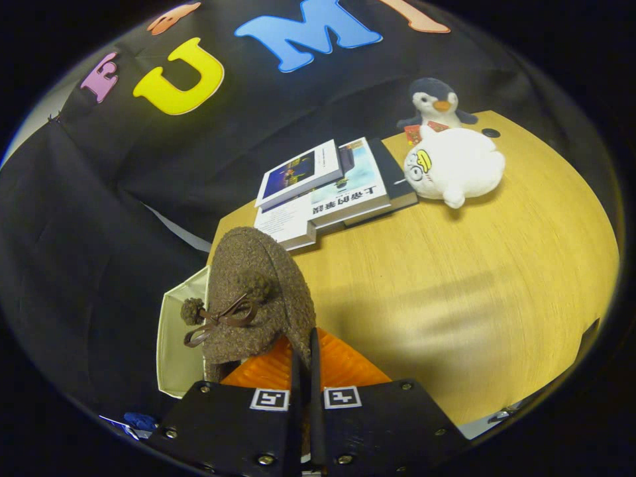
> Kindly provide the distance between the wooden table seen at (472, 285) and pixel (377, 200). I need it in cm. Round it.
about 23 centimeters
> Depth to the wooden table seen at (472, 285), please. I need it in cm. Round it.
about 26 centimeters
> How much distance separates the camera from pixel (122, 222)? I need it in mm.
about 678 millimeters
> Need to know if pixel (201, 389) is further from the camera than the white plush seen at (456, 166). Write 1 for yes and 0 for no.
0
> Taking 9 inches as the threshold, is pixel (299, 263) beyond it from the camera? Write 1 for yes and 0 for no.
1
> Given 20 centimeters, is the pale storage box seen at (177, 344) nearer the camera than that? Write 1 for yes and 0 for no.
0
